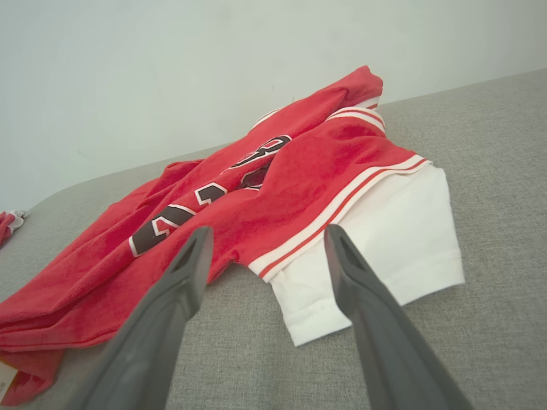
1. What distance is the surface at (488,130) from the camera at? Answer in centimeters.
Roughly 25.1 centimeters
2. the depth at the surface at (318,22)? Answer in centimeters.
Roughly 50.4 centimeters
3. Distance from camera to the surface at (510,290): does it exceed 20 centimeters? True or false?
False
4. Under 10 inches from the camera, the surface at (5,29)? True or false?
False
